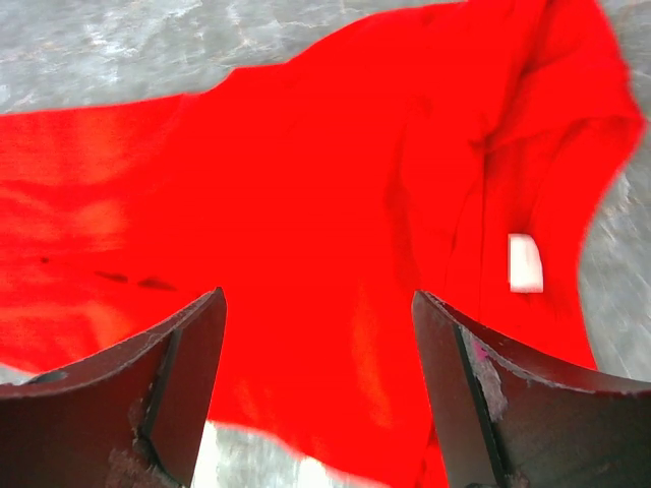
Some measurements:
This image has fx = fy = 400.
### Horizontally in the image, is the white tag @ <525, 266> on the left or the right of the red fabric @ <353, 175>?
Right

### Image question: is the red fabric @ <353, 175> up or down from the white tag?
Up

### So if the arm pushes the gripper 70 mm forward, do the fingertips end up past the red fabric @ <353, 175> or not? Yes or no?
No

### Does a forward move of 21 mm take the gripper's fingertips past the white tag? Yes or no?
No

